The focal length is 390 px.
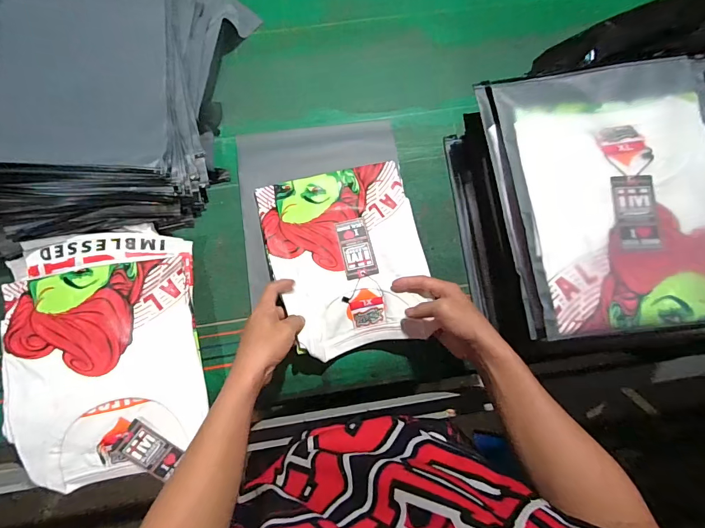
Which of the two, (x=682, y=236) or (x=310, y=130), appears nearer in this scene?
(x=682, y=236)

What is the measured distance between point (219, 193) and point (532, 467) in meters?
0.56

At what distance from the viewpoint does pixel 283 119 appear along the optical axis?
66.5cm

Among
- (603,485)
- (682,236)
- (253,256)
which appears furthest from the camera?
(253,256)

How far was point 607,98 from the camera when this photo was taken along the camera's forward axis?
0.52 m

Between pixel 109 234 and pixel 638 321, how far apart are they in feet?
2.25

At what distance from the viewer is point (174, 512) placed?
1.199 feet

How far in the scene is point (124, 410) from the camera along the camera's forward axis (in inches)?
19.04

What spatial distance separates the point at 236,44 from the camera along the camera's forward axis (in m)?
0.67

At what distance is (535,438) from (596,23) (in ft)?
2.30

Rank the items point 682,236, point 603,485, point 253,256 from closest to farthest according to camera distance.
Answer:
point 603,485 → point 682,236 → point 253,256

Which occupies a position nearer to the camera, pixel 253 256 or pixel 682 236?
pixel 682 236

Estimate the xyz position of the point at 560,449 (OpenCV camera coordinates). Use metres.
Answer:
(0.216, 0.194, 0.426)

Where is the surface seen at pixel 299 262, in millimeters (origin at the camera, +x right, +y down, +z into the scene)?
(-82, -3, 590)

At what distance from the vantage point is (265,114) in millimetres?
658

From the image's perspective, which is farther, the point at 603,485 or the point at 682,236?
the point at 682,236

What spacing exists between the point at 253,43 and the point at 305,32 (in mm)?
93

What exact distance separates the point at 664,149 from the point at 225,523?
644 millimetres

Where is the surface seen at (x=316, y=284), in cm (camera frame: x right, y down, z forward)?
(-5.6, 3.0, 58.3)

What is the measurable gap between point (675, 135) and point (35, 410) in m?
0.84

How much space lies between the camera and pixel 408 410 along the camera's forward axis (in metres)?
0.60

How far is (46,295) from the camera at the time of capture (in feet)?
1.59

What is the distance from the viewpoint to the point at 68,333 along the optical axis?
0.48 metres
